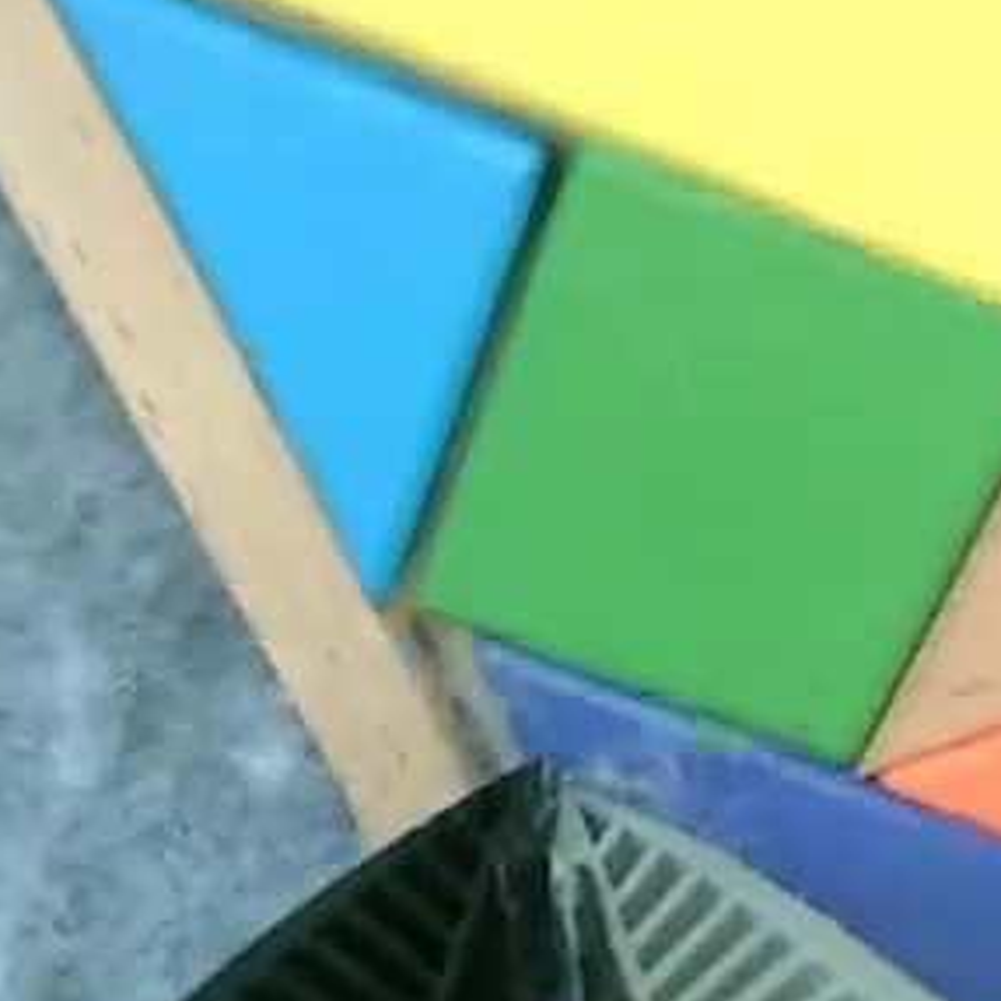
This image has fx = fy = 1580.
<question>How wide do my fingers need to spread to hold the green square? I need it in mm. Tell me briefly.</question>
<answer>Roughly 36 mm.</answer>
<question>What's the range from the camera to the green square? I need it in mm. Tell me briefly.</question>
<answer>Roughly 114 mm.</answer>
